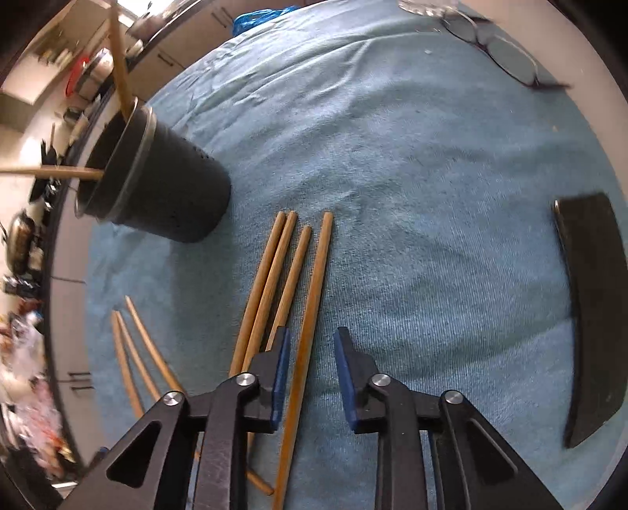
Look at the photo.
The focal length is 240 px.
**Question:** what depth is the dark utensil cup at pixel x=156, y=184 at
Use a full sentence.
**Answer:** Measured from the camera, the dark utensil cup at pixel x=156, y=184 is 114 mm away.

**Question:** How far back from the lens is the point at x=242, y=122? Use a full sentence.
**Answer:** The z-distance from the camera to the point at x=242, y=122 is 185 mm.

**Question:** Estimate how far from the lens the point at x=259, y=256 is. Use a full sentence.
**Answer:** The photo places the point at x=259, y=256 at a depth of 155 mm.

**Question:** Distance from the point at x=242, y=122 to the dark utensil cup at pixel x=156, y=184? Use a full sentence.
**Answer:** The dark utensil cup at pixel x=156, y=184 and the point at x=242, y=122 are 115 mm apart.

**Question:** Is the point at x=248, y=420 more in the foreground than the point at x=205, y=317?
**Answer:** Yes.

